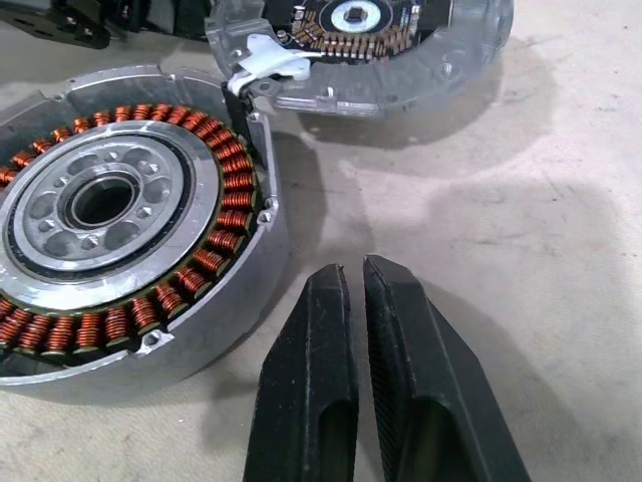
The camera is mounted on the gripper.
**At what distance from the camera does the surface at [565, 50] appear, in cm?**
15

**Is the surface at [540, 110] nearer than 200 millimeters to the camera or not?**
Yep

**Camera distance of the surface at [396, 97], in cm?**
10

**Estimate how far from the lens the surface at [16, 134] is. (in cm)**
11

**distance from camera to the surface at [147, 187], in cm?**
10

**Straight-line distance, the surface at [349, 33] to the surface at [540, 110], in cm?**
7

